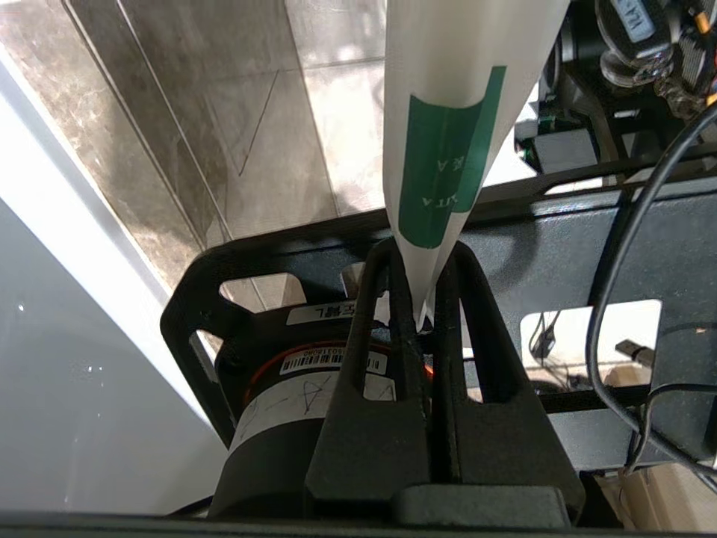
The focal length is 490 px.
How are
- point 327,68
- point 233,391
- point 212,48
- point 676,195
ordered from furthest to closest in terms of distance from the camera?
point 327,68 > point 212,48 > point 233,391 > point 676,195

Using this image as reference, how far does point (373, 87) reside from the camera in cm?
99.0

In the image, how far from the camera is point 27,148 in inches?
15.53

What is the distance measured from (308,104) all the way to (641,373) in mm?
940

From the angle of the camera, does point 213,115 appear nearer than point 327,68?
Yes

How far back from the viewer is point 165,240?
18.98 inches

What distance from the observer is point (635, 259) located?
0.552 ft

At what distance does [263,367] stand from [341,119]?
933 mm

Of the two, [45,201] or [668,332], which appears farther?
[45,201]

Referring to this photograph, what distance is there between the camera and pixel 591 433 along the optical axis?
8.56 inches

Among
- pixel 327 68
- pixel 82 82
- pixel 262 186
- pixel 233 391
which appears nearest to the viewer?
pixel 233 391

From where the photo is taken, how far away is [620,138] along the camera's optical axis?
2.304 ft

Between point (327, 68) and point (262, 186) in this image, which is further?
point (327, 68)

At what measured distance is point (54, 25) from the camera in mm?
338

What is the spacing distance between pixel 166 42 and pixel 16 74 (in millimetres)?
140

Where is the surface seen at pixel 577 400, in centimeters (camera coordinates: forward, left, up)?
(21.2, -9.9, -5.9)

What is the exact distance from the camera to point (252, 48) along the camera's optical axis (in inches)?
28.07

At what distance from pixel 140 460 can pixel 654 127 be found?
3.272 feet

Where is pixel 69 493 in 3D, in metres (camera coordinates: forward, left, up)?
(0.985, 0.576, -0.449)

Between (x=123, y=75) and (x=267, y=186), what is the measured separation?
344 millimetres

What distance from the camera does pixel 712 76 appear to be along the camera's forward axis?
2.328 ft

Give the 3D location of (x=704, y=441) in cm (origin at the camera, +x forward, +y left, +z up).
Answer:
(21.0, -15.8, -7.8)

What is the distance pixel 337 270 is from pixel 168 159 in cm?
31.5
